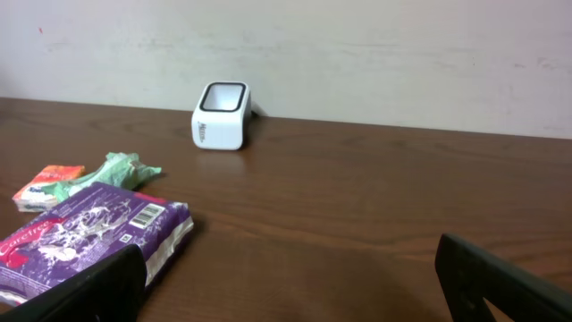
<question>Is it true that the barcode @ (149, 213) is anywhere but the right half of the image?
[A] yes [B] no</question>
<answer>[A] yes</answer>
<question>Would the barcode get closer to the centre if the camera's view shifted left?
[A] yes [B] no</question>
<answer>[A] yes</answer>
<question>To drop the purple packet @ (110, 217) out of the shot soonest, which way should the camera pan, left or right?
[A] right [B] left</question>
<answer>[A] right</answer>
